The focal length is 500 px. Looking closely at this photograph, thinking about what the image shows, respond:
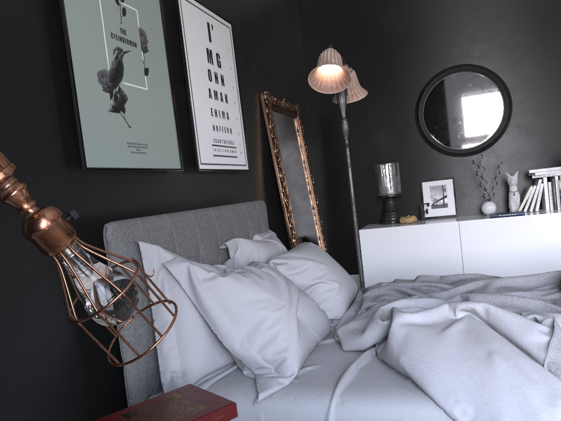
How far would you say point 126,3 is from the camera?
2451 mm

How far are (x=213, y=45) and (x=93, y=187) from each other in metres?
1.57

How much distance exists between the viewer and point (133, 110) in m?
2.41

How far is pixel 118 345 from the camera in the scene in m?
2.21

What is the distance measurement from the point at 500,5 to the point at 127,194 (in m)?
4.34

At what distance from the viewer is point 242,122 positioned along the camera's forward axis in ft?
12.1

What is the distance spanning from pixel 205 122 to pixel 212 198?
476 mm

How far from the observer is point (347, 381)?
1906mm

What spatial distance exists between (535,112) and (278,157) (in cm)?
264

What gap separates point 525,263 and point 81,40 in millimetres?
3994

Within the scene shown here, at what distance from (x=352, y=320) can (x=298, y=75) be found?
3.56 m

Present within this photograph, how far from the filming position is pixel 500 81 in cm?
498

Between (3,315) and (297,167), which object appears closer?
(3,315)

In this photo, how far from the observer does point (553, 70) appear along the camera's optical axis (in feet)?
16.0

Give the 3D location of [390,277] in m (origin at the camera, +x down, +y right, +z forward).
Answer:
(0.65, 1.07, 4.86)

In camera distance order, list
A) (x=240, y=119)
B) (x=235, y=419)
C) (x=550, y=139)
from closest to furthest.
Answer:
(x=235, y=419)
(x=240, y=119)
(x=550, y=139)

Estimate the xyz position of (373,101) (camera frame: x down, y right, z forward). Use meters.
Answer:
(-1.18, 1.00, 5.44)

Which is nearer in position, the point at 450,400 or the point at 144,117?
the point at 450,400

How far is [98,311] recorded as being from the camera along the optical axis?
0.92 meters

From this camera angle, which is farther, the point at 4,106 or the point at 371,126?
the point at 371,126

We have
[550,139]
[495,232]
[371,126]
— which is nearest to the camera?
[495,232]

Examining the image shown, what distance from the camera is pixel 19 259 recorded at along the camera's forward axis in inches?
69.2

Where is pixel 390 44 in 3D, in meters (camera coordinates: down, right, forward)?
(-1.75, 1.16, 5.34)
